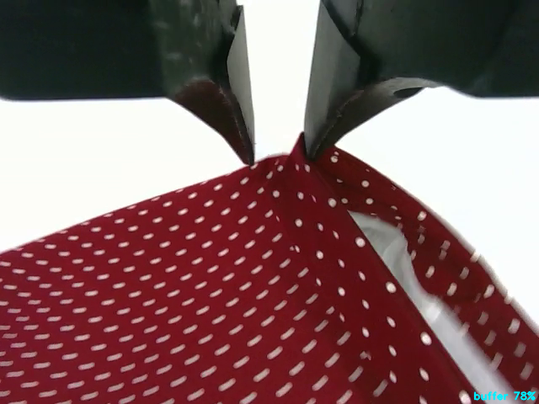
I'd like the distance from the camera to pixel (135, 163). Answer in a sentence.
Looking through the camera, pixel (135, 163) is about 10.1 inches away.
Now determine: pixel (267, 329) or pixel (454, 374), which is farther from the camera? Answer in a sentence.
Of pixel (267, 329) and pixel (454, 374), the more remote from the camera is pixel (267, 329).
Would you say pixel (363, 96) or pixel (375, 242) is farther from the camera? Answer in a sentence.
Comparing how far pixel (363, 96) and pixel (375, 242) are from the camera, the farther is pixel (375, 242).
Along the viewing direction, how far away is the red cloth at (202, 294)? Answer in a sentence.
From where the picture was taken, the red cloth at (202, 294) is about 6.9 inches away.
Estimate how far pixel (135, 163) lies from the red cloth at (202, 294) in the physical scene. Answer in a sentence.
Measured point to point, the red cloth at (202, 294) and pixel (135, 163) are 5.2 inches apart.
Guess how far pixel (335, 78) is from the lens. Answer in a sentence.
The picture puts pixel (335, 78) at a depth of 3.2 inches.
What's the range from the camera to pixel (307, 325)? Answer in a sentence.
In camera coordinates, pixel (307, 325) has a depth of 6.4 inches.
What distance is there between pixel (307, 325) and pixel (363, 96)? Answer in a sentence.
Pixel (307, 325) and pixel (363, 96) sit about 4.8 inches from each other.
